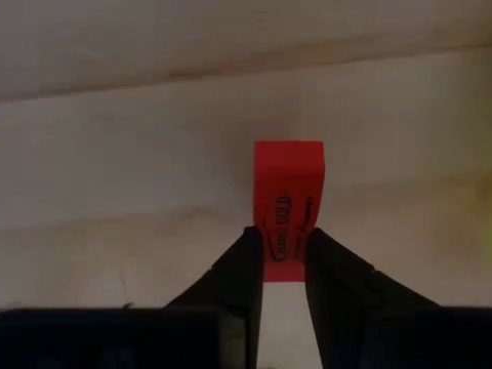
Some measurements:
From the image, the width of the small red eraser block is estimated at 2 cm.
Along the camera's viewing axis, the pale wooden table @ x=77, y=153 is 10 cm out.
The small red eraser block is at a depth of 9 cm.
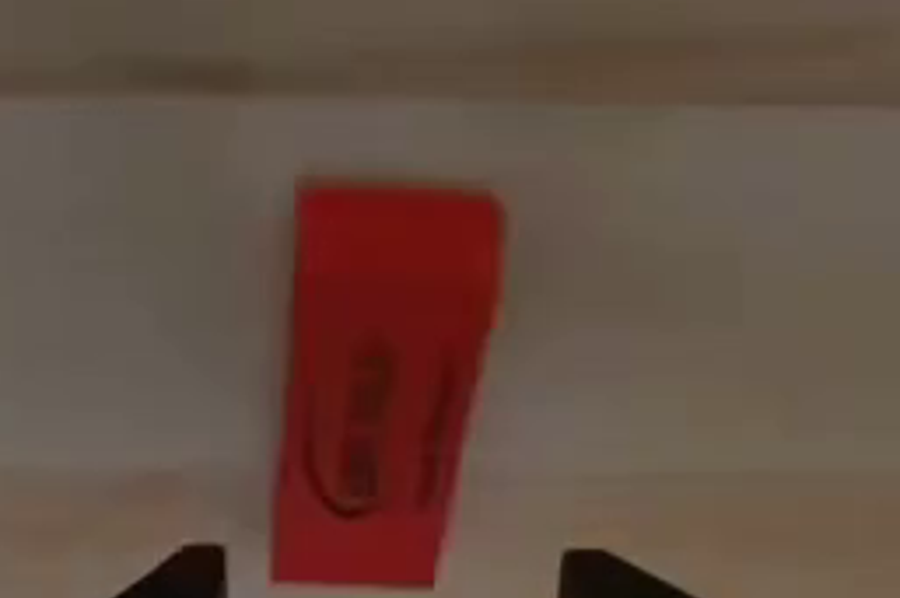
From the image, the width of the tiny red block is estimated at 2 cm.
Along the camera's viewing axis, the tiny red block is 12 cm out.
